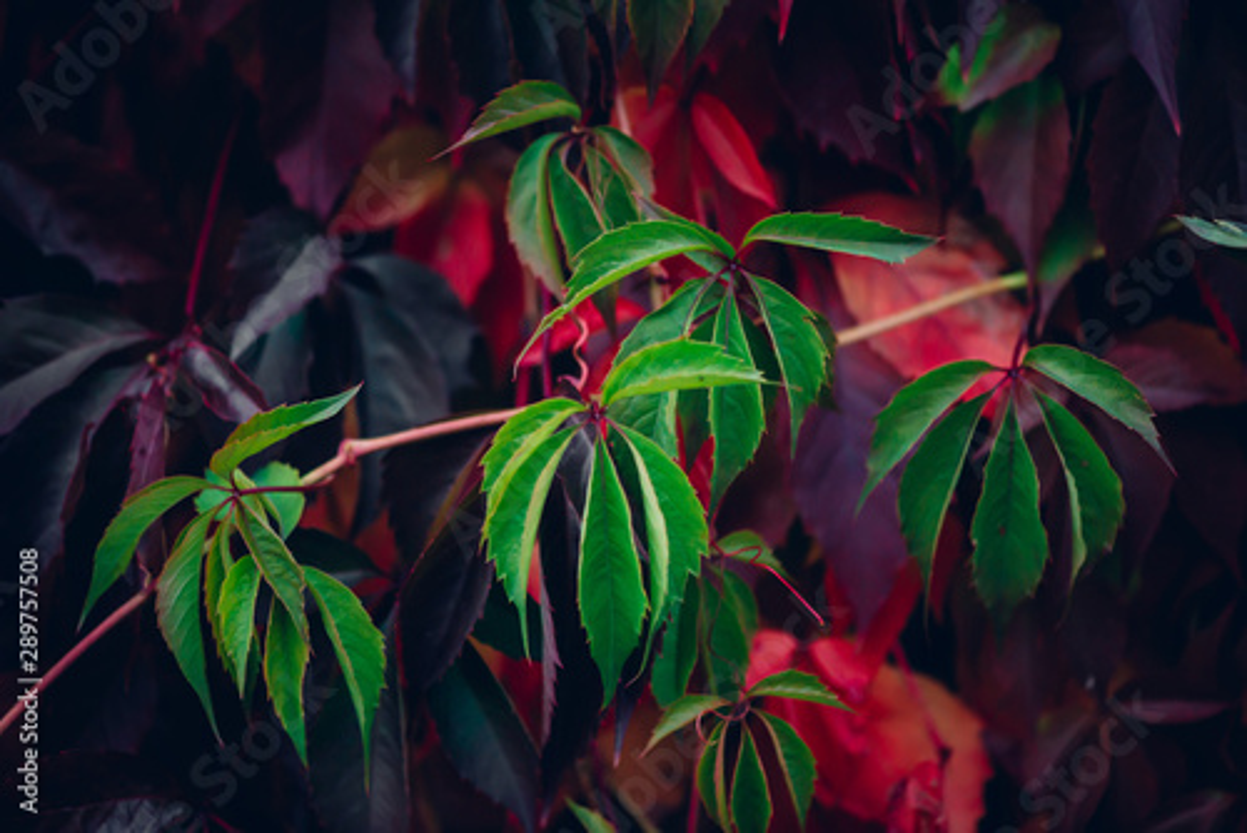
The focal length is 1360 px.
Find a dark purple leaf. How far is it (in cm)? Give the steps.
Position in the image: (1131, 165)
Edges: (1118, 268), (1133, 66)
Span in the image = √((1133 - 1118)² + (268 - 66)²) = 203 px
Physical span ≈ 7.2 cm
Depth = focal length × physical span / span in the image = 1360 × 7.2 / 203 = 48.2 cm
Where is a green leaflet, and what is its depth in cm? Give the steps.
Position in the image: (609, 574)
Edges: (599, 440), (609, 702)
Span in the image = √((609 - 599)² + (702 - 440)²) = 262 px
Physical span ≈ 7.3 cm
Depth = focal length × physical span / span in the image = 1360 × 7.3 / 262 = 37.9 cm
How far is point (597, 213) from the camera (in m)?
0.449
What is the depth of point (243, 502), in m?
0.403
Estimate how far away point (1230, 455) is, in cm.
52.4
